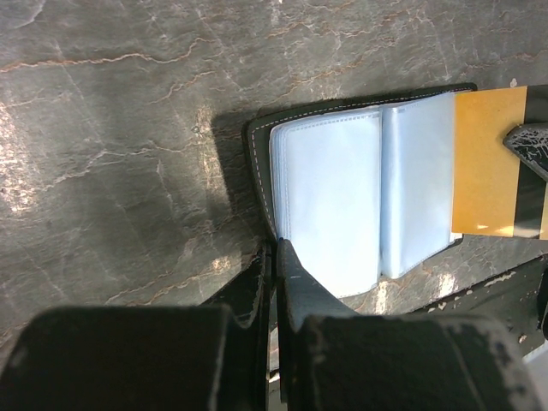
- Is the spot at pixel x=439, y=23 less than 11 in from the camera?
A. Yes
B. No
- A.
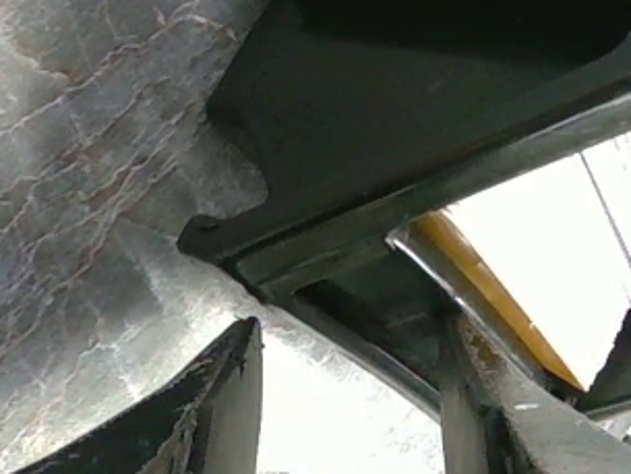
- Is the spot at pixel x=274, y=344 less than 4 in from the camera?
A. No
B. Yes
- A.
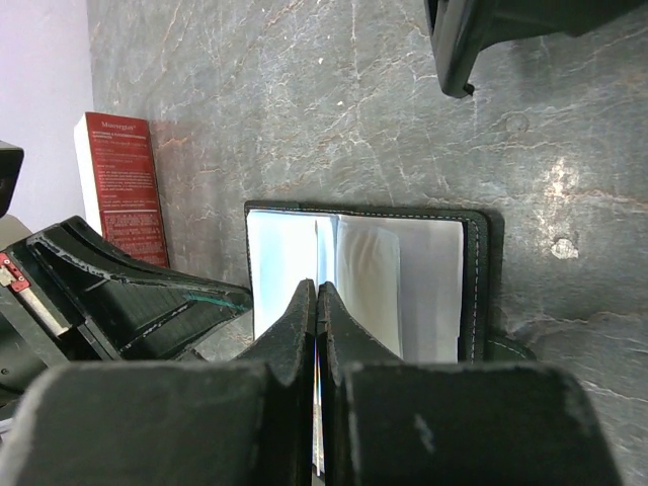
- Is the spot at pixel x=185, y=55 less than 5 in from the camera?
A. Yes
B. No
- B.
